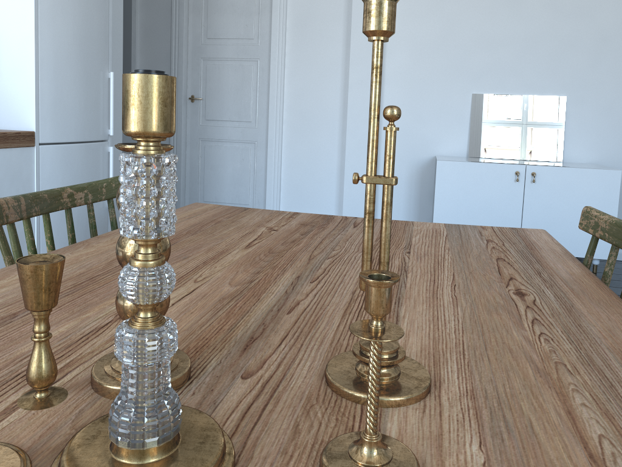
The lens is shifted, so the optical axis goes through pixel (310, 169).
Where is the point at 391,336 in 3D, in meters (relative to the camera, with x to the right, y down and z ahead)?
(0.06, 0.13, 0.40)

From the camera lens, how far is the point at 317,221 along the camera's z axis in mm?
1458

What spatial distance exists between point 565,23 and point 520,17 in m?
0.33

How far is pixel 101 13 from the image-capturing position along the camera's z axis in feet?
9.73

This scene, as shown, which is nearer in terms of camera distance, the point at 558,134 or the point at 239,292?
the point at 239,292

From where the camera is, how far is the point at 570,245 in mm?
3667

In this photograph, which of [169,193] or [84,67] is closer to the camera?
[169,193]

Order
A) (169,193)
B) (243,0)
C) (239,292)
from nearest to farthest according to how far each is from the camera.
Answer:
(169,193), (239,292), (243,0)

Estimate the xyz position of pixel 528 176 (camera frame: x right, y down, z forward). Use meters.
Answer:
(1.50, 0.05, 3.69)

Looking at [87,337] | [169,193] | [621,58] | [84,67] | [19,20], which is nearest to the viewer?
[169,193]

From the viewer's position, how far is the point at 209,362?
603 mm

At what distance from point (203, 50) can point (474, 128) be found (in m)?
2.43

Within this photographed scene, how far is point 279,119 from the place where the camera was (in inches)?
180

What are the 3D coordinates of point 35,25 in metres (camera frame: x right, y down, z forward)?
(-1.29, -0.67, 2.50)

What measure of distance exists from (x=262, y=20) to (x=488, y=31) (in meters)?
1.87

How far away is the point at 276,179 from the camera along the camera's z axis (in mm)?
4630

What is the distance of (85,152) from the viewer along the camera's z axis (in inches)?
114

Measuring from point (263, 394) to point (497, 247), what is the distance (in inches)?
32.6

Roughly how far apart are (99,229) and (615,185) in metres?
3.29

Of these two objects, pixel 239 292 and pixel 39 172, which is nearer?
pixel 239 292

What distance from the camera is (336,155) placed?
453 cm

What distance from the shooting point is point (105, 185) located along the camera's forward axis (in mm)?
1318

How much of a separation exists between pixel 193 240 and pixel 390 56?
11.4ft
